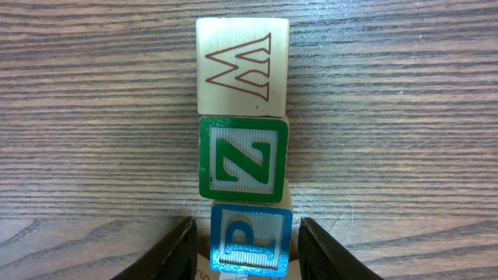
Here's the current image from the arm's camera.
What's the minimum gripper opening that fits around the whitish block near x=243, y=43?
about 2.9cm

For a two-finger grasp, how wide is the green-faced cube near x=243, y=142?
about 3.0cm

